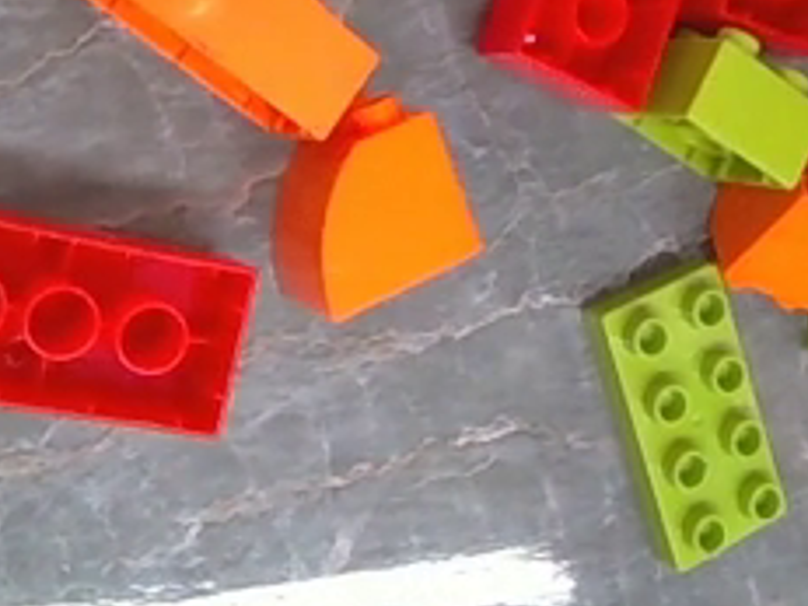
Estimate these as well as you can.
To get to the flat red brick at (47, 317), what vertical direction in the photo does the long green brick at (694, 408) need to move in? up
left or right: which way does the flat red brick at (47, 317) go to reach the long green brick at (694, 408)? right
